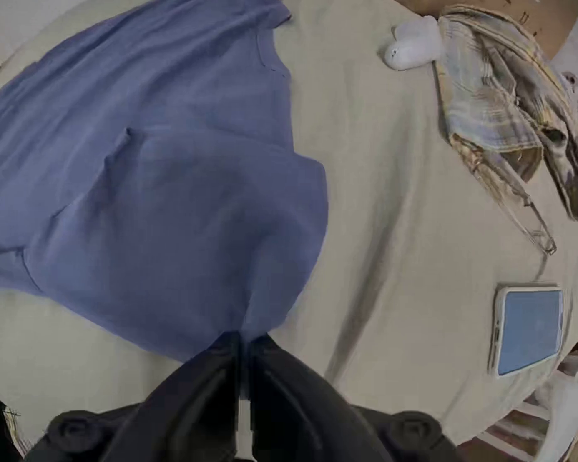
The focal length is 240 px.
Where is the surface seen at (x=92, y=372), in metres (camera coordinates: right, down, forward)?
(-0.132, 0.101, 0.105)

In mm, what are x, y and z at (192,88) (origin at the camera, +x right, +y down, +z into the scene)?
(-80, -127, 172)

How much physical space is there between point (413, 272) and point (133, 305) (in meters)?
0.18

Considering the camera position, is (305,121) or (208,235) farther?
(305,121)

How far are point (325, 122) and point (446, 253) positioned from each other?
129 mm

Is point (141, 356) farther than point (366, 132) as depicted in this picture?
No

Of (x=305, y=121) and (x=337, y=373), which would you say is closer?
(x=337, y=373)

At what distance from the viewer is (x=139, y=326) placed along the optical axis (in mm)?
120

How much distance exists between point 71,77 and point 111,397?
33.9 cm

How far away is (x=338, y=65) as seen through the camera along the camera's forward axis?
191 mm

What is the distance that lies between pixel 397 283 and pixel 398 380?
6.4 cm

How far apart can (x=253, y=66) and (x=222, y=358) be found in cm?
23.0

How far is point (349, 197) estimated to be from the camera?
15.2 cm

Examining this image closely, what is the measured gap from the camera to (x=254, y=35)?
19.9 centimetres

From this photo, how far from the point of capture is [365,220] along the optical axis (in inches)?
5.83

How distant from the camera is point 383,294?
136 millimetres

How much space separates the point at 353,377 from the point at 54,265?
0.23 metres

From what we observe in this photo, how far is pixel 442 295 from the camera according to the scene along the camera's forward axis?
141 millimetres

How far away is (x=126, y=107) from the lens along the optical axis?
0.16 metres

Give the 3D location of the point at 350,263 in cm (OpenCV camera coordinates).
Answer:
(3.7, 1.9, 14.1)

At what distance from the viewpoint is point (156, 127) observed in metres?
0.16
